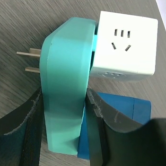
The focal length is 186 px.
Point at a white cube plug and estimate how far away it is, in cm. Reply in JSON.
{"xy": [124, 44], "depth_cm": 17.6}
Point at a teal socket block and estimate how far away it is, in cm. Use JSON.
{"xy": [65, 79], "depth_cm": 12.5}
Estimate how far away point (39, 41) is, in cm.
19.9
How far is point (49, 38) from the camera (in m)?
0.126
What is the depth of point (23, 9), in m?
0.185
